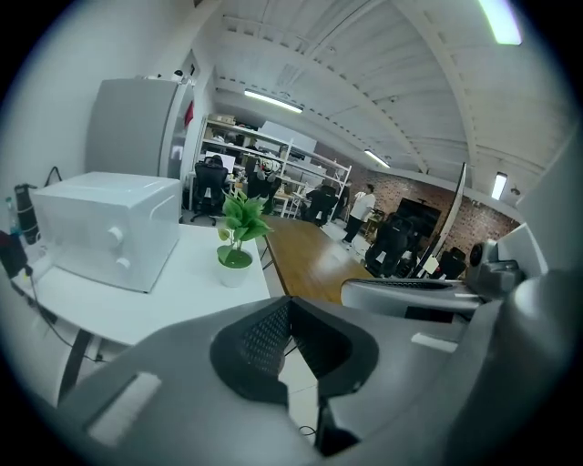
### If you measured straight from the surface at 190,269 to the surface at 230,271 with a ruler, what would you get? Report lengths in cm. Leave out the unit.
16.2

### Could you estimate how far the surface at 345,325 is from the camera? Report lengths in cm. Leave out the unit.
6.3

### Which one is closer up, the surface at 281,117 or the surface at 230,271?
surface at 230,271

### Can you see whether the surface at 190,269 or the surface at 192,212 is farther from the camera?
surface at 192,212

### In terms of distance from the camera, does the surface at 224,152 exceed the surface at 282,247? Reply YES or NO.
YES

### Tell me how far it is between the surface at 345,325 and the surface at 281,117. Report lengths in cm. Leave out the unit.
385.2

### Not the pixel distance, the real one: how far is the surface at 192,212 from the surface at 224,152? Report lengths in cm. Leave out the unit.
146.9

